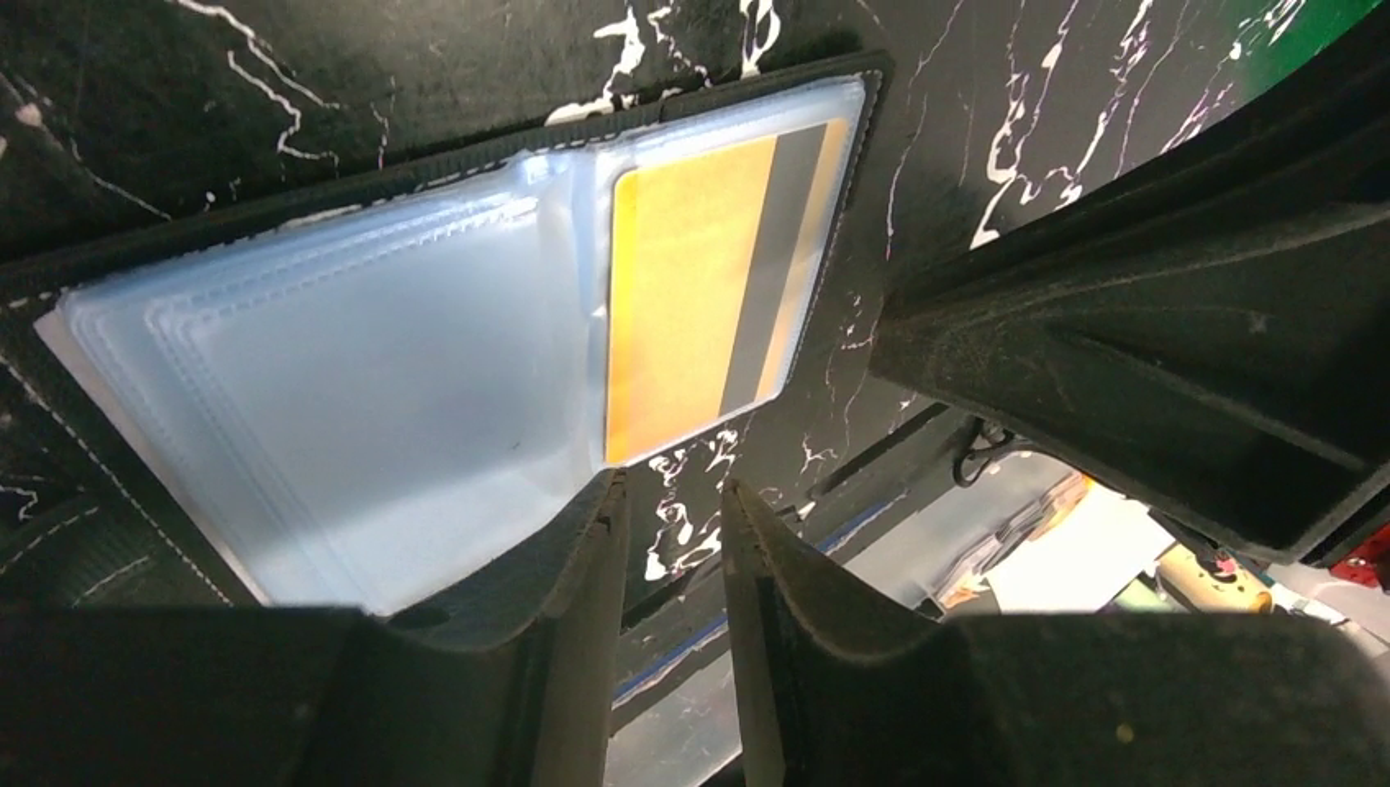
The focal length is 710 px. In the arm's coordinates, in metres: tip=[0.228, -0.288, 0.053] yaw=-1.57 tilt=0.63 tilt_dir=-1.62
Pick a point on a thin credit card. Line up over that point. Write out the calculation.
Thin credit card: pixel (722, 213)
Spot straight below the gripper: (604, 405)
Offset right in the image ≈ 0.032 m
Offset up in the image ≈ 0.038 m
Image right, in the arm's axes = (cos(yaw), sin(yaw)) = (cos(-1.57), sin(-1.57)) = (0.001, -1.000)
Image up, in the arm's axes = (-sin(yaw), cos(yaw)) = (1.000, 0.001)
Move = offset right * image right + offset up * image up = 0.032 * (0.001, -1.000) + 0.038 * (1.000, 0.001) = (0.038, -0.032) m
Goal = tip + move = (0.228, -0.288) + (0.038, -0.032) = (0.266, -0.320) m
Distance to move = sqrt(0.038^2 + (-0.032)^2) = 0.050 m
Lined up before moving (within 0.02 m)? 0.050 >= 0.02, so no
